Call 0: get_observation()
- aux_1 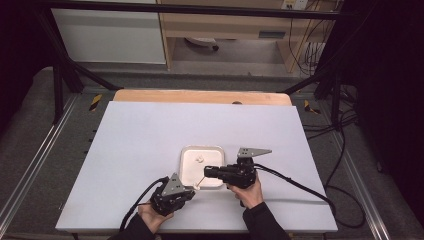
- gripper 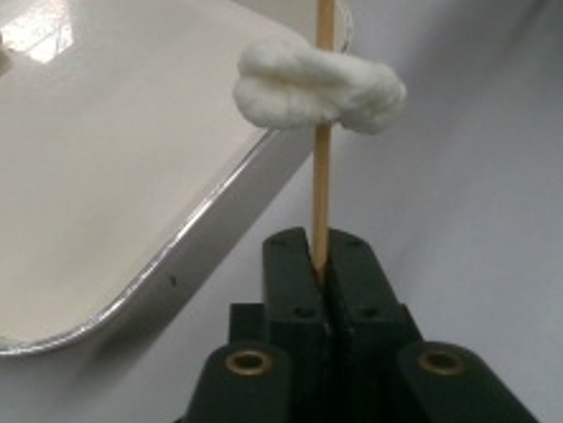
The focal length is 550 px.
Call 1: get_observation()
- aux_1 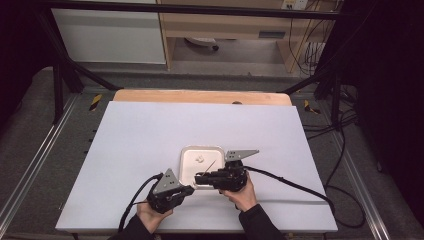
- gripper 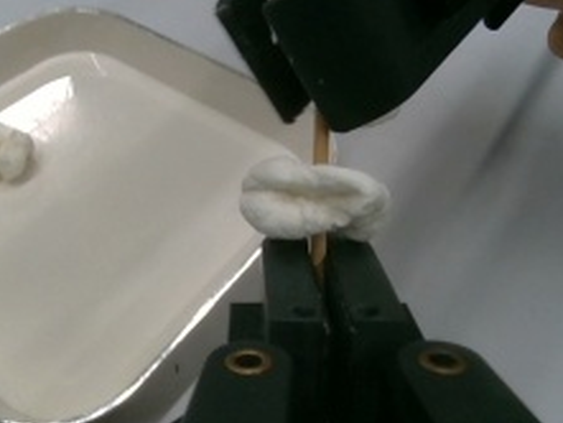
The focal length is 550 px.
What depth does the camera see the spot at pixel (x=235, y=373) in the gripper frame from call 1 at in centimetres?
The spot at pixel (x=235, y=373) in the gripper frame from call 1 has a depth from the camera of 6.6 cm.

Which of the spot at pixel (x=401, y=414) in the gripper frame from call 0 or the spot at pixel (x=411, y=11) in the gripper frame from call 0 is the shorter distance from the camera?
Between the spot at pixel (x=401, y=414) in the gripper frame from call 0 and the spot at pixel (x=411, y=11) in the gripper frame from call 0, the lens is nearest to the spot at pixel (x=401, y=414) in the gripper frame from call 0.

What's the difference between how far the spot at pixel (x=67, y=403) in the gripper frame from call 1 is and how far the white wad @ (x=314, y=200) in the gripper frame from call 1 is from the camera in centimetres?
The camera's distance to the spot at pixel (x=67, y=403) in the gripper frame from call 1 is greater than its distance to the white wad @ (x=314, y=200) in the gripper frame from call 1 by 6.1 cm.

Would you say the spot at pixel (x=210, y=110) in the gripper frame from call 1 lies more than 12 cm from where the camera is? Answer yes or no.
Yes

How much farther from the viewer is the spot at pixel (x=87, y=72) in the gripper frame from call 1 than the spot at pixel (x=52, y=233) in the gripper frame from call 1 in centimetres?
The depth gap between the spot at pixel (x=52, y=233) in the gripper frame from call 1 and the farther spot at pixel (x=87, y=72) in the gripper frame from call 1 is 5.9 cm.

